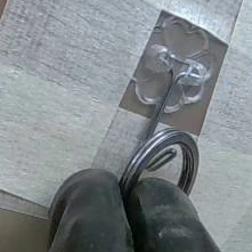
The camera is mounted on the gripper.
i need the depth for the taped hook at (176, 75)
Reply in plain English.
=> Close to 4.7 inches.
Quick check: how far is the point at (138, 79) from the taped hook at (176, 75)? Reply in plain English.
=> Around 0.4 inches, point to point.
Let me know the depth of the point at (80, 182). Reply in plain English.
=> It's about 4.1 inches away.
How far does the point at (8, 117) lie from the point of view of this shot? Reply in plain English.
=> It's 4.2 inches away.
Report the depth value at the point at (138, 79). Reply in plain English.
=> It's about 4.6 inches away.
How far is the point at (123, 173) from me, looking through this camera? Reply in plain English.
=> The camera is 4.5 inches from the point at (123, 173).
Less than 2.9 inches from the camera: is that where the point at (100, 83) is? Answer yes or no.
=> no
